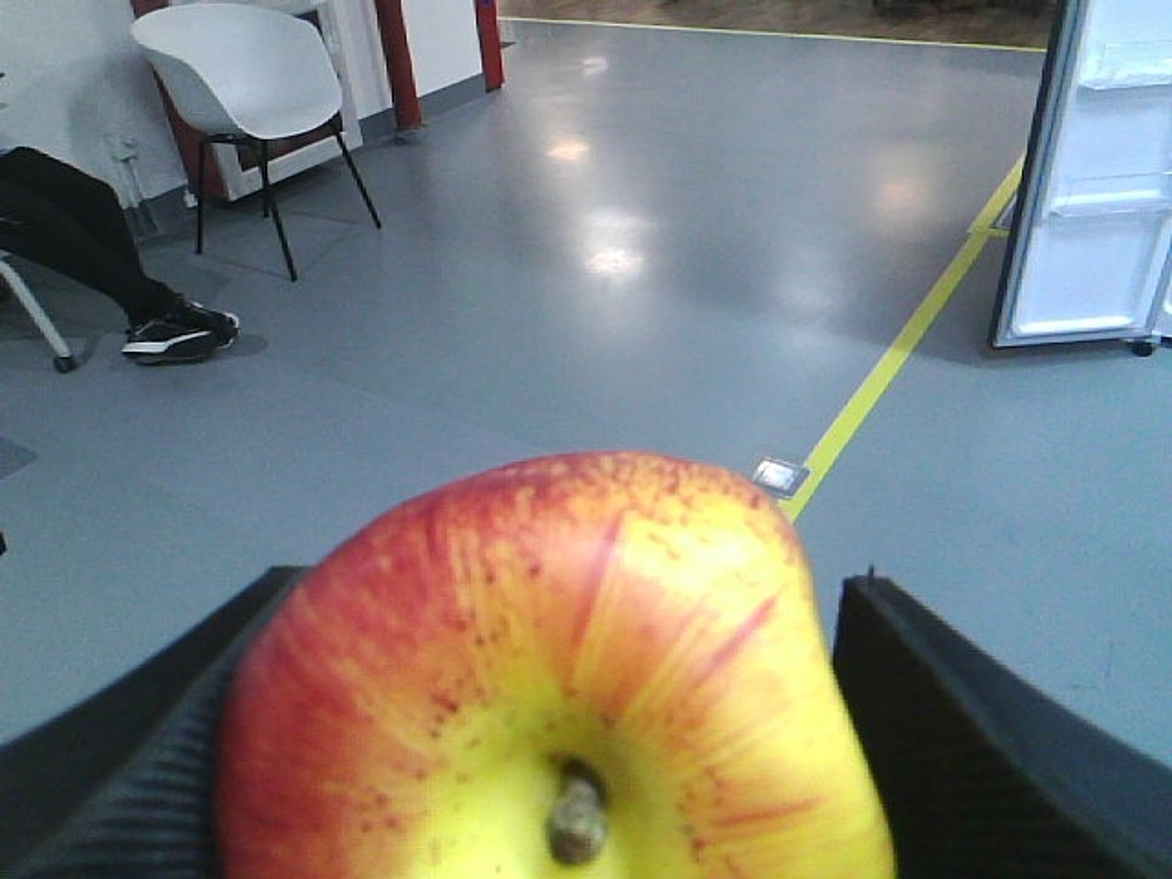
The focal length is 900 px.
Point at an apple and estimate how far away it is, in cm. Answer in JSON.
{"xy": [555, 669], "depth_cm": 8.6}
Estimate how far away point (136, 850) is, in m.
0.073
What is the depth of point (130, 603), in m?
1.781
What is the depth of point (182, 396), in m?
2.432
